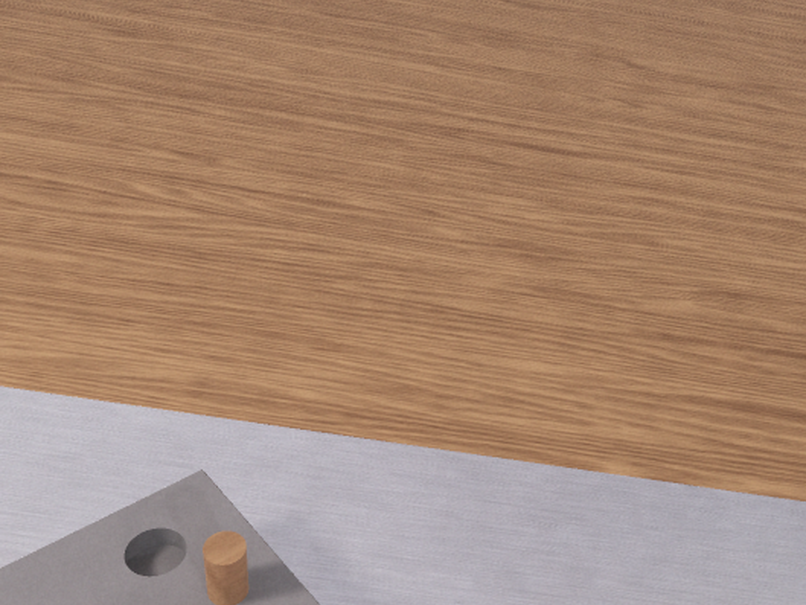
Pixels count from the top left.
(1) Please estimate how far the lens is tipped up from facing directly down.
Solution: approximately 53 degrees
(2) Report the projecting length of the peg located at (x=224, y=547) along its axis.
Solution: approximately 21 millimetres
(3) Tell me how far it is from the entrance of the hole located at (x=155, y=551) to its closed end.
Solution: approximately 9 millimetres
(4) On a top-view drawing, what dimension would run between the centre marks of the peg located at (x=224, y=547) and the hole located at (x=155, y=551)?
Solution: approximately 28 millimetres
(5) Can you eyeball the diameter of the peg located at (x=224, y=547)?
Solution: approximately 12 millimetres
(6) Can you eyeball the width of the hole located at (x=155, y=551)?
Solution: approximately 19 millimetres
